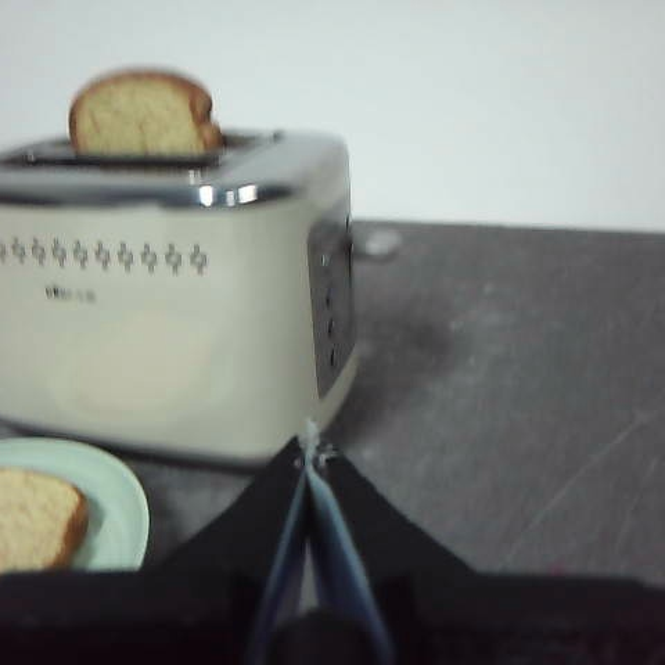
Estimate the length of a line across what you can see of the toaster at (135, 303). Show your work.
Real size ≈ 17.2 cm
Opposite edges: (129, 157), (142, 448)
Apparent size = sqrt((142 - 129)^2 + (448 - 157)^2) = 291 px
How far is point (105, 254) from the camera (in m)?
0.316
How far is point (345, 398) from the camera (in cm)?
41.0
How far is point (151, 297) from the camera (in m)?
0.321
